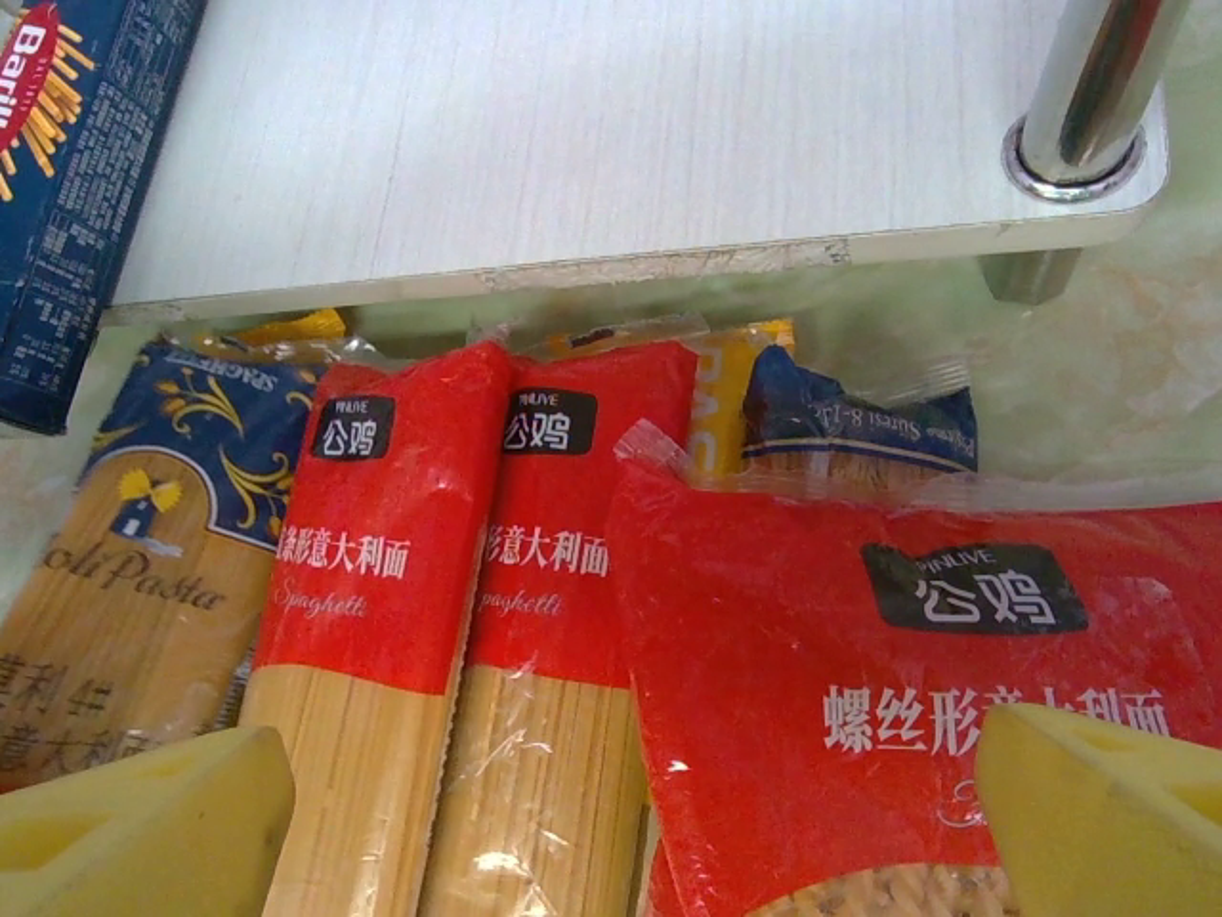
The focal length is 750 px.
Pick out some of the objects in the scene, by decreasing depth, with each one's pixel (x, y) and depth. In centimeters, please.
- yellow pasta package: [325, 323], 31.5 cm
- blue pasta box: [88, 88], 29.1 cm
- yellow pasta package: [726, 358], 24.7 cm
- red spaghetti package: [363, 629], 21.7 cm
- blue spaghetti package: [804, 428], 21.2 cm
- red spaghetti package: [543, 801], 20.1 cm
- red spaghetti package: [814, 682], 15.8 cm

